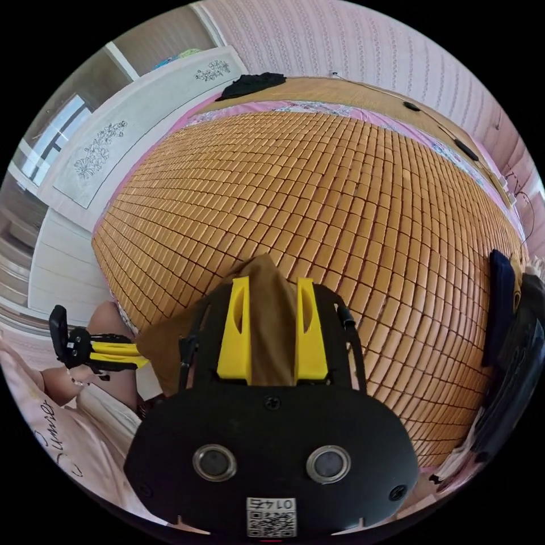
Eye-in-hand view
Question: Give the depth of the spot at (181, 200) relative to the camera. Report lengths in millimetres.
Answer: 370 millimetres

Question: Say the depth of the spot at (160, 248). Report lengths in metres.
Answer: 0.335 metres

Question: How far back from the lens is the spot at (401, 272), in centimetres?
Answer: 21.5 centimetres

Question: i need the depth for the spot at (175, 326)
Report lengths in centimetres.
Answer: 27.0 centimetres

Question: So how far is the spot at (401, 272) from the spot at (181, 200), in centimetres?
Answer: 53.5 centimetres

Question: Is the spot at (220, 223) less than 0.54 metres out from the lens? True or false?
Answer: true

